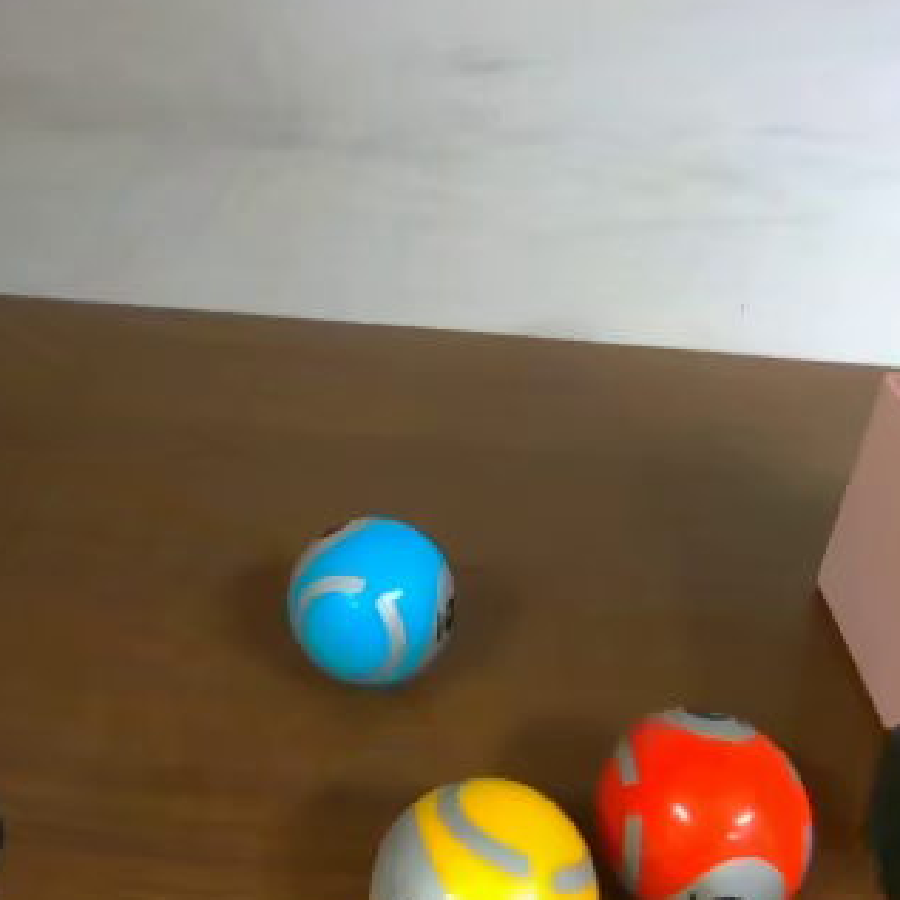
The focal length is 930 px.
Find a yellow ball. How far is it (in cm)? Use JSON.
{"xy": [484, 895], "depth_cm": 21.8}
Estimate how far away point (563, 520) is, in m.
0.445
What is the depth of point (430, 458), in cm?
49.0
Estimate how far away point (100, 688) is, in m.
0.338
